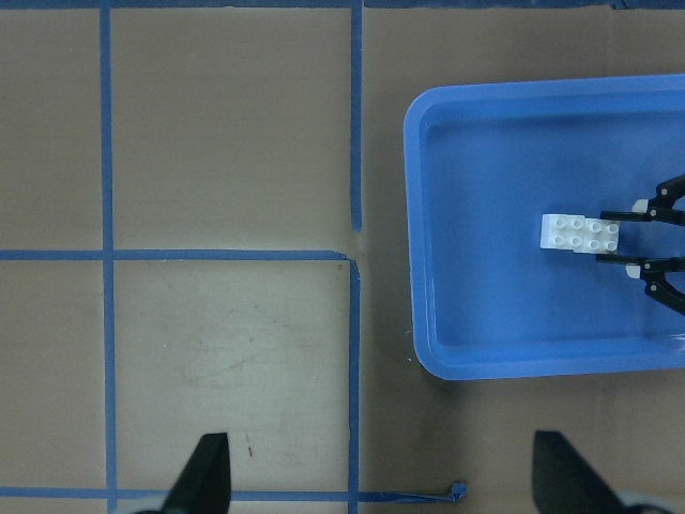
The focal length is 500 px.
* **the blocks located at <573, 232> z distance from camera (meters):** 0.457
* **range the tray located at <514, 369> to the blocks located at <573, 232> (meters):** 0.137
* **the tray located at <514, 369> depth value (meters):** 0.455
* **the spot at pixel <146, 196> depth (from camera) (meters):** 0.483
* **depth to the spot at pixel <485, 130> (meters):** 0.472
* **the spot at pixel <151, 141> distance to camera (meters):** 0.480
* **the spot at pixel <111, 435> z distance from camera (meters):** 0.494
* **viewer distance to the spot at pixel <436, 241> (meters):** 0.478
